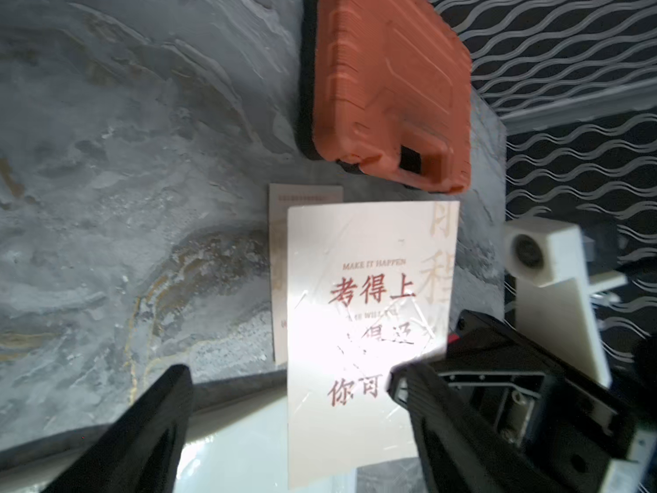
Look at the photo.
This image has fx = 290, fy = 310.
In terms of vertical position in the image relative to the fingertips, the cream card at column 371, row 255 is further up.
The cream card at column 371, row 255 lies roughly 7.5 centimetres from the fingertips.
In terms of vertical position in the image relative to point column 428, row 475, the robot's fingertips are further up.
